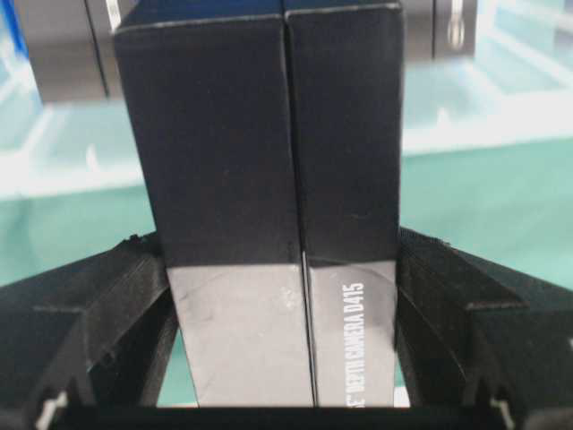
Q: How far off is point [381, 390] from whoever took this picture in meters?
A: about 0.145 m
Q: How far does point [470, 154] lie from the point of view of this shot in meters?
A: about 0.426 m
Q: Please tell me the depth of point [423, 348] as seen from the camera. (in meters)
A: about 0.131 m
Q: Which lies at the greater depth: point [34, 391] or point [38, 255]?
A: point [38, 255]
Q: I want to know how far point [488, 121] is from the camera. (in meters)
A: about 0.252 m
